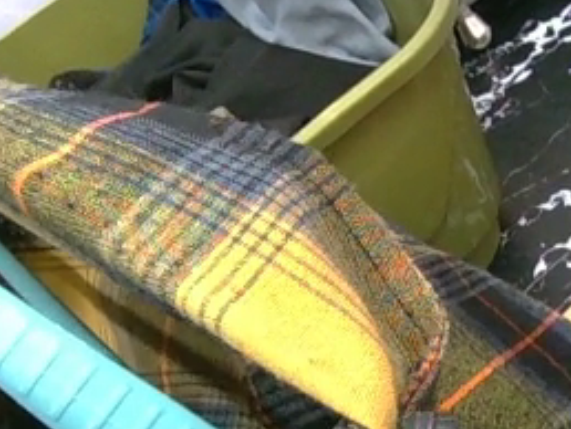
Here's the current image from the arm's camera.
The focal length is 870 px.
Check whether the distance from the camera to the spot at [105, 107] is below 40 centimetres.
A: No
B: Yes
B
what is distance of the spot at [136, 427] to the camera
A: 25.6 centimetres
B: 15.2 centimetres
B
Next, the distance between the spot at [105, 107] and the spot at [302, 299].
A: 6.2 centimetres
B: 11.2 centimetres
A
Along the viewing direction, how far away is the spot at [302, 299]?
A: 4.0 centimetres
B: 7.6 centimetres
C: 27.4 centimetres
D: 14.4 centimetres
D
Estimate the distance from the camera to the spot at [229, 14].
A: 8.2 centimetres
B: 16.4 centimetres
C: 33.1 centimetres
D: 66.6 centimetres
D
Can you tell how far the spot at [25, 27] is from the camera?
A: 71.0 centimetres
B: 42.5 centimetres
A
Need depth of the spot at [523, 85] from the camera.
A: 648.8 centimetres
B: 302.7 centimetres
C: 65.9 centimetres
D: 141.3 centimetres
C
